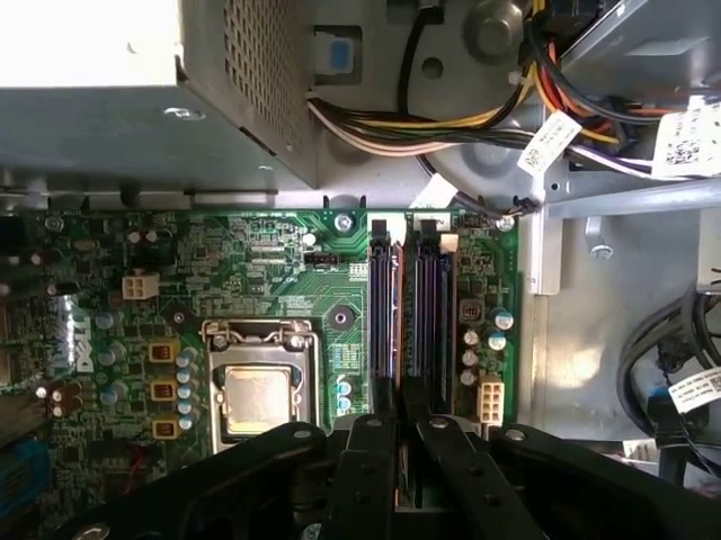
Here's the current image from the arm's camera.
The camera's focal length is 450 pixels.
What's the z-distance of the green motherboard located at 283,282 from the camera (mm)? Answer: 203
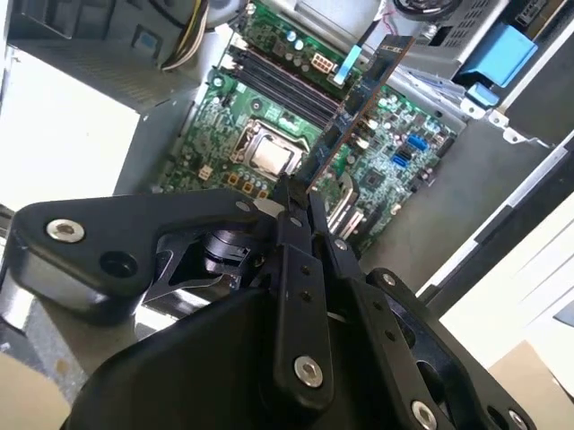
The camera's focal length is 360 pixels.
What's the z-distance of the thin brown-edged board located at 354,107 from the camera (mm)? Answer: 156
